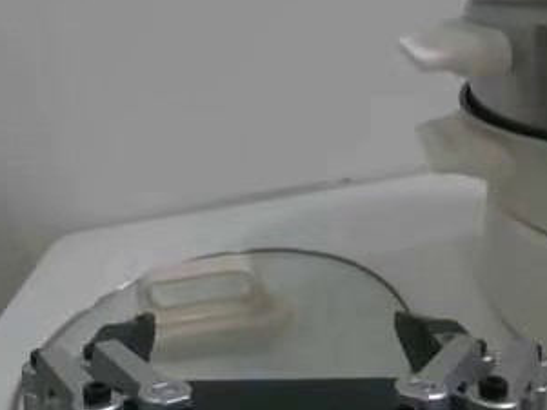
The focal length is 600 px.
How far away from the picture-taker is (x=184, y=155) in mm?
672

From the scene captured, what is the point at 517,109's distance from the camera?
12.21 inches

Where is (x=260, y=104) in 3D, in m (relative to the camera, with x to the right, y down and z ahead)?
(-0.015, -0.111, 0.651)

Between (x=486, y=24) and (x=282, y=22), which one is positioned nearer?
(x=486, y=24)

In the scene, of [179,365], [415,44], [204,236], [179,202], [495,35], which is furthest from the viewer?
[179,202]

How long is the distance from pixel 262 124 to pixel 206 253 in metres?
0.165

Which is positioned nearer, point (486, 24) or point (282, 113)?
point (486, 24)

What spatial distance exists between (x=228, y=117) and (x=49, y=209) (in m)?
0.241

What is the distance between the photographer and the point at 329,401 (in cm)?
16.0

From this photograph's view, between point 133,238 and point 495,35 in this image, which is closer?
point 495,35

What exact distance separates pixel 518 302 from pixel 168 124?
1.385 ft

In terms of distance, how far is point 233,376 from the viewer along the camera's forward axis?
1.335ft

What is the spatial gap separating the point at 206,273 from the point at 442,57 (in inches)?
7.91

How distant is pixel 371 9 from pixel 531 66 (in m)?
0.354

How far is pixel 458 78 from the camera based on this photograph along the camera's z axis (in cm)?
64.4

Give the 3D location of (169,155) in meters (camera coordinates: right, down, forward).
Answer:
(-0.119, -0.057, 0.672)

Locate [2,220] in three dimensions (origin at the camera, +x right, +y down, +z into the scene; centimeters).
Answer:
(-32.6, 1.8, 70.0)

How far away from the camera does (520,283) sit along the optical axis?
0.353 meters

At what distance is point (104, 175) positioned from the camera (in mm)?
679

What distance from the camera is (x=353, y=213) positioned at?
0.613 metres

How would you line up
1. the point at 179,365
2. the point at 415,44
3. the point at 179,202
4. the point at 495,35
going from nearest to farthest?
the point at 495,35 → the point at 415,44 → the point at 179,365 → the point at 179,202

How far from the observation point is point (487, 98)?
1.095 ft

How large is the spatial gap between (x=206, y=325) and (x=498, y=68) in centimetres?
24.2
